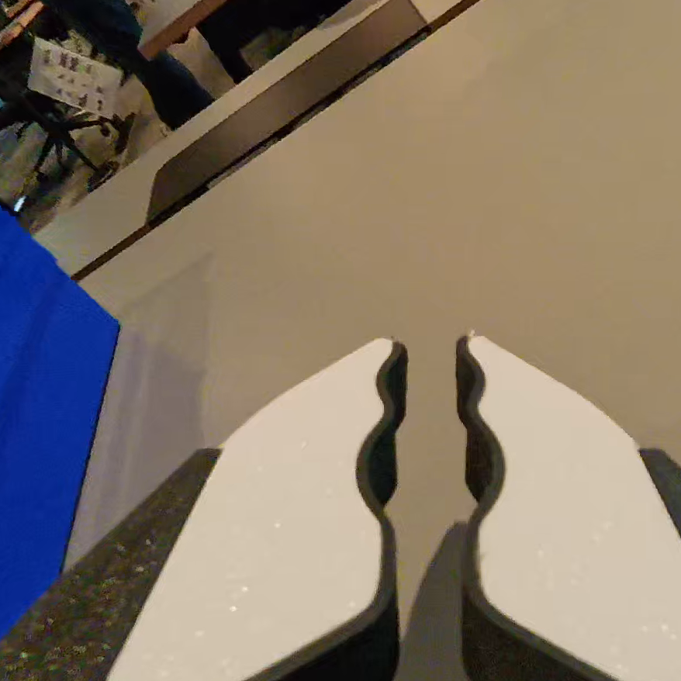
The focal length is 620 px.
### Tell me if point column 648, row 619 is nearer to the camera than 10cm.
Yes

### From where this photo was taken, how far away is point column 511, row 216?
It's roughly 0.261m from the lens.

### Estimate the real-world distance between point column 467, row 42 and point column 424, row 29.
Straight line: 0.068m.

